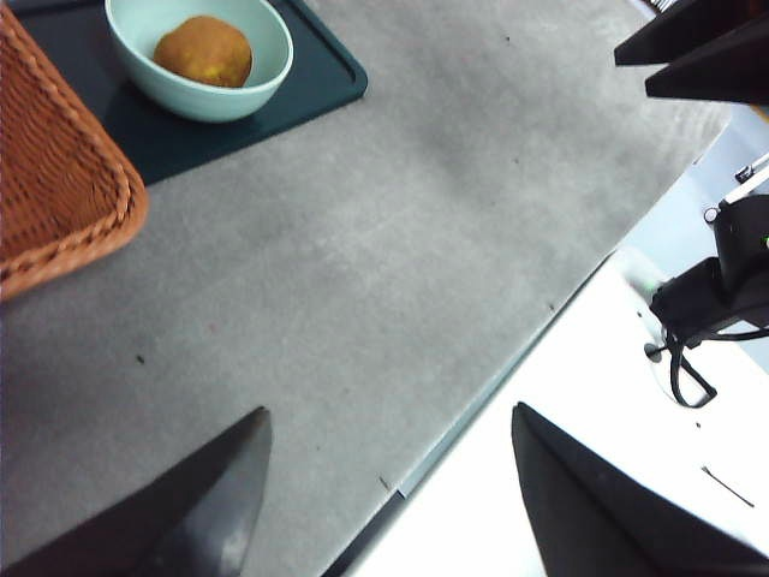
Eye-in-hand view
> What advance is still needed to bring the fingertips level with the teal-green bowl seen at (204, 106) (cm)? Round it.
27 centimetres or so.
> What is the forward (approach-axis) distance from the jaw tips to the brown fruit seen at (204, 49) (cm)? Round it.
About 30 centimetres.
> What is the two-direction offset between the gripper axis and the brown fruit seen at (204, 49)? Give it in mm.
To line the gripper up with the brown fruit seen at (204, 49) in its own frame, it should move 129 millimetres to the left and 93 millimetres up.
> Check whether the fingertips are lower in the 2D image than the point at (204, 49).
Yes.
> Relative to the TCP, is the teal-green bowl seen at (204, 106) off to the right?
No
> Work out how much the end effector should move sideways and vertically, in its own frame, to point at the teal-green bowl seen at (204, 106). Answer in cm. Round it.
Move 12 centimetres to the left and 6 centimetres up.
